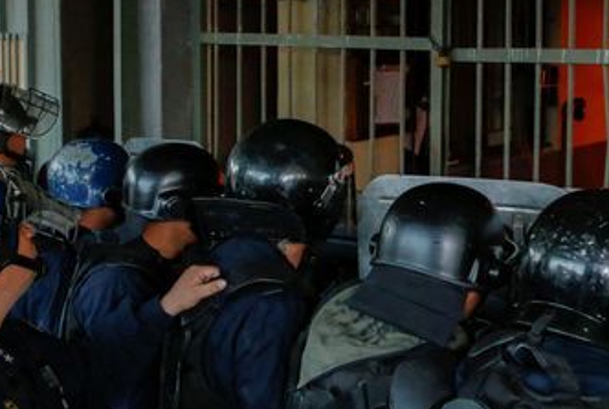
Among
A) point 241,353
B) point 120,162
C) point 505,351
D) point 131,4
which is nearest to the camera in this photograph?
point 505,351

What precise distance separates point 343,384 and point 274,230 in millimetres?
732

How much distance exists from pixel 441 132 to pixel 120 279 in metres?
2.29

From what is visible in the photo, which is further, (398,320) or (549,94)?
(549,94)

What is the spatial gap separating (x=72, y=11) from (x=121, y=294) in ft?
14.8

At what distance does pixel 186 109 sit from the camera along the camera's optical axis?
5.97 metres

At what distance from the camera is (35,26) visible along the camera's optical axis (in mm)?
6401

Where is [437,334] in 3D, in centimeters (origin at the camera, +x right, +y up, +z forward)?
(35, -33, 250)

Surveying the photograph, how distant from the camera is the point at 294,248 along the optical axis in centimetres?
317

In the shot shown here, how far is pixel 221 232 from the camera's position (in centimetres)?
318

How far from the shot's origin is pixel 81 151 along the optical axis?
13.7 feet

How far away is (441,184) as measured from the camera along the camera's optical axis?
9.36ft

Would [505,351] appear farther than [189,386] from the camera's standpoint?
No

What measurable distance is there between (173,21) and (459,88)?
2215 millimetres

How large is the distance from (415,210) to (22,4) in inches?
178

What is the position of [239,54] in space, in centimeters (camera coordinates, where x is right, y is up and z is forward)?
(-39, 90, 561)

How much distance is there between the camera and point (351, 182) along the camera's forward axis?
3846mm

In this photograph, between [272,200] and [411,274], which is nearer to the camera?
[411,274]

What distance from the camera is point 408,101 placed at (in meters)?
6.39

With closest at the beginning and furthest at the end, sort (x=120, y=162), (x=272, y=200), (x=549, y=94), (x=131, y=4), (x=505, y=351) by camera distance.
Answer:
(x=505, y=351), (x=272, y=200), (x=120, y=162), (x=131, y=4), (x=549, y=94)

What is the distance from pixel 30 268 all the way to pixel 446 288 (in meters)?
1.11

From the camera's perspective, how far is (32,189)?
455 cm

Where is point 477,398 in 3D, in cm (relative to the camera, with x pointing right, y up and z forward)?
(40, -44, 219)
